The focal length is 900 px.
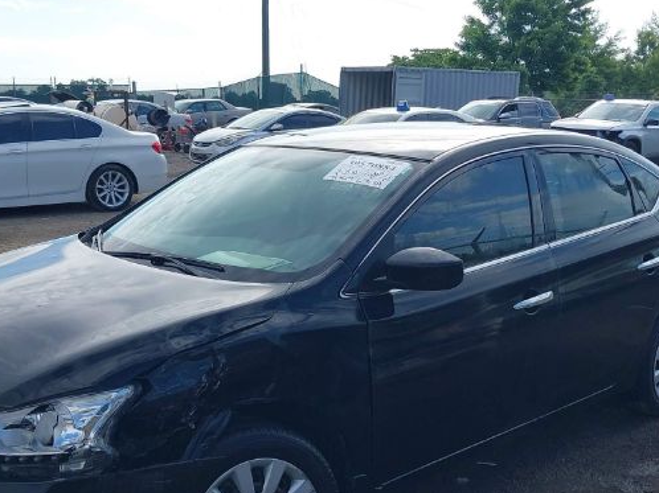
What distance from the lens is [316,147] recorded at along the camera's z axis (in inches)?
176

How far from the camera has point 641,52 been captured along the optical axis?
80.7m

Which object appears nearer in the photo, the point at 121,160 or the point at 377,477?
the point at 377,477

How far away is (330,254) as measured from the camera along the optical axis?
140 inches

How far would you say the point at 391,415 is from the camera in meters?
3.53

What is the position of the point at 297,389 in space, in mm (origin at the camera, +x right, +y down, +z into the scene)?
(-115, 508, 3192)

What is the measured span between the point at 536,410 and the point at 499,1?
43.4m

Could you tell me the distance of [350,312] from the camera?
11.2ft

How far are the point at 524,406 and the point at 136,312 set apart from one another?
1.93 meters

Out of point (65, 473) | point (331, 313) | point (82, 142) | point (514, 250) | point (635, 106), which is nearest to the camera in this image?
point (65, 473)

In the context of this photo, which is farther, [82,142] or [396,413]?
[82,142]

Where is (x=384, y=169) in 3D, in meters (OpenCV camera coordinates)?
(0.24, -0.34, 4.01)

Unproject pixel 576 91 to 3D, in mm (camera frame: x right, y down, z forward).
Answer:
(12006, -7521, 44986)

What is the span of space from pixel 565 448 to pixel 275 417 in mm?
2274

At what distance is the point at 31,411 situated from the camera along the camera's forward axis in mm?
2757

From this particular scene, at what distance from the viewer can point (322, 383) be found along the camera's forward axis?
10.7 ft

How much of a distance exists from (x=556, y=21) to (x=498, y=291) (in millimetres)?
42438

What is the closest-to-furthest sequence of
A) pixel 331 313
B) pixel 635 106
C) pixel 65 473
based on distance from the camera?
pixel 65 473 → pixel 331 313 → pixel 635 106

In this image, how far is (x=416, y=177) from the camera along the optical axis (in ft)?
12.7

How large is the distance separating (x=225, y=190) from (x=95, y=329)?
143cm

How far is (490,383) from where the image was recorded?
12.9 ft

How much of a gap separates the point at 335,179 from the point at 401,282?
0.81 meters

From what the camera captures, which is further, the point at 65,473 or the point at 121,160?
the point at 121,160
